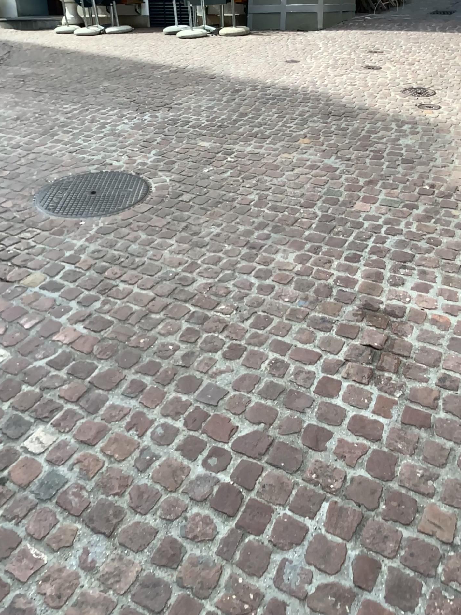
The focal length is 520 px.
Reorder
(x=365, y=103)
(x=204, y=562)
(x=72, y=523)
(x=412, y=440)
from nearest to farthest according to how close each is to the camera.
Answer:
(x=204, y=562) → (x=72, y=523) → (x=412, y=440) → (x=365, y=103)

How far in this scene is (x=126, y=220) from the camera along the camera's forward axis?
2.95 m

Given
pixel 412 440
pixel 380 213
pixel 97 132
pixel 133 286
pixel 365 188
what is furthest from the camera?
pixel 97 132

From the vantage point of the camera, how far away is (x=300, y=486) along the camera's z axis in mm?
1541

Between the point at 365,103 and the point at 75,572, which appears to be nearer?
the point at 75,572

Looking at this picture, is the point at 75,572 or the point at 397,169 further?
the point at 397,169

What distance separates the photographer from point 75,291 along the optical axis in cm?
240

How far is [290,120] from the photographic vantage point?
14.1 feet

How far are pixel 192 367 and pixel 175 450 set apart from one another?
0.38m

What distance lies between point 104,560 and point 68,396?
643 millimetres

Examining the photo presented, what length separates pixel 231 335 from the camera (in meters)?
2.10

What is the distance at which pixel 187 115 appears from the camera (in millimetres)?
4533

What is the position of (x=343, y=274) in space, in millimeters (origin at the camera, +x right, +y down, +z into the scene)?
(528, -155, 2436)

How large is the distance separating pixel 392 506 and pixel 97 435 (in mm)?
933

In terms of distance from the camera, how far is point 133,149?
12.7 ft

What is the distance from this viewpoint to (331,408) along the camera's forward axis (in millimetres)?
1781

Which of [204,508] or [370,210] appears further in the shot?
[370,210]

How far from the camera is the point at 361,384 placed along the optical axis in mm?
1869

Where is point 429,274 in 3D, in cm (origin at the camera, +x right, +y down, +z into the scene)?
(91, -15, 240)

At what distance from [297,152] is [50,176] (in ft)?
5.63

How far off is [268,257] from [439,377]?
3.36 feet

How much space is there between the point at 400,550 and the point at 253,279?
52.5 inches

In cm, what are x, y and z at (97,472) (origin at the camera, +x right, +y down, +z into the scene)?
(-41, 50, 161)
